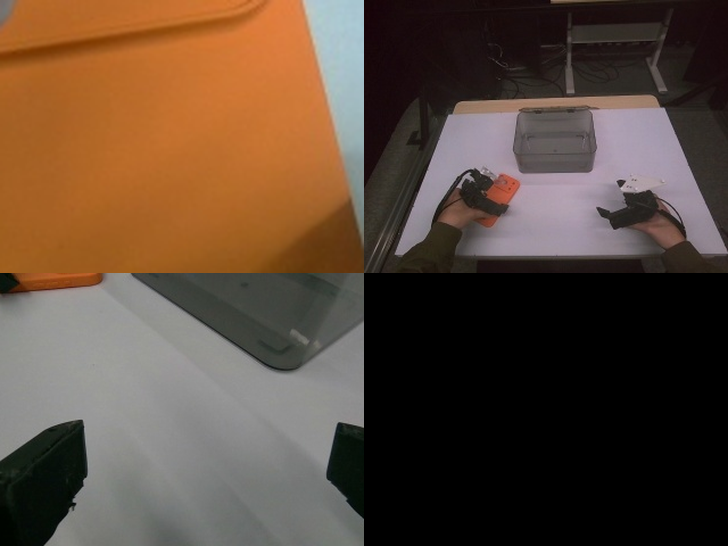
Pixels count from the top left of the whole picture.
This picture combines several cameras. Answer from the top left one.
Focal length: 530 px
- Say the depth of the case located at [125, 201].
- 86 mm
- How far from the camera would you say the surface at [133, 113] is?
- 89 mm
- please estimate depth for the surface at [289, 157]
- 95 mm
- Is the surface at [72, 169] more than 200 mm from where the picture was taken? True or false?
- false
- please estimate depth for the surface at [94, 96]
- 88 mm
